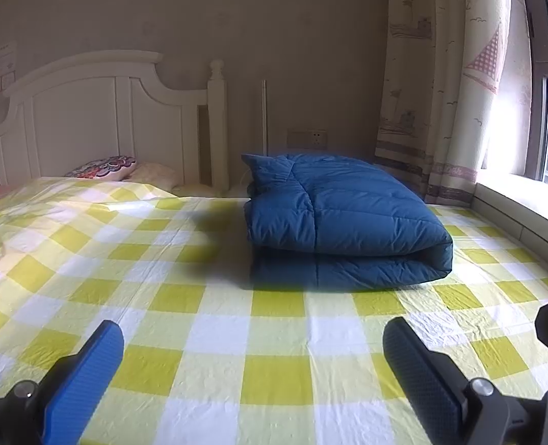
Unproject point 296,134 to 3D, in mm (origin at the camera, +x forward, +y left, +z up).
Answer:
(1354, -104, 389)

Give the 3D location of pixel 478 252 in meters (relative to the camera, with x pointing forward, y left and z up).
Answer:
(0.465, -0.360, -0.049)

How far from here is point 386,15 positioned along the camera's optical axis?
1.126m

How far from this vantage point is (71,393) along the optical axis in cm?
6.5

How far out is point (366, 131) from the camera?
1343 millimetres

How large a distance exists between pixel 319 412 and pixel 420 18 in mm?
1222

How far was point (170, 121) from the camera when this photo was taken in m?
1.289

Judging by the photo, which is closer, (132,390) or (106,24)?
(132,390)

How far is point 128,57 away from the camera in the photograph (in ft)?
3.837

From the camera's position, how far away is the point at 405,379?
0.089 meters

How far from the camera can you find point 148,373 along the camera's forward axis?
0.235 metres

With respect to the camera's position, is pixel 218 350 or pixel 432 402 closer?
pixel 432 402

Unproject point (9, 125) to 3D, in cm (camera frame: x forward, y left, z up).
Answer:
(125.0, 148.1, 57.2)

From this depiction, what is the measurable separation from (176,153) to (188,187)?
0.172 m

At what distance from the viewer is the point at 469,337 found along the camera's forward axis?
0.905 ft

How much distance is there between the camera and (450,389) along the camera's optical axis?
0.066 metres

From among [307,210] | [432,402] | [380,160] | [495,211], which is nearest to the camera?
[432,402]

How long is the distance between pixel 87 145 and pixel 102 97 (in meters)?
0.250

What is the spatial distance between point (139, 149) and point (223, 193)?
1.482ft

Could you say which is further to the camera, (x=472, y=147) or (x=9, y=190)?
(x=9, y=190)

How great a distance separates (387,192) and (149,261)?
339 mm

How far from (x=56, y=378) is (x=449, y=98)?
848mm

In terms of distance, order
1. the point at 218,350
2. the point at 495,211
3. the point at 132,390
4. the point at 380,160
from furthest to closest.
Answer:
the point at 380,160 > the point at 495,211 > the point at 218,350 > the point at 132,390
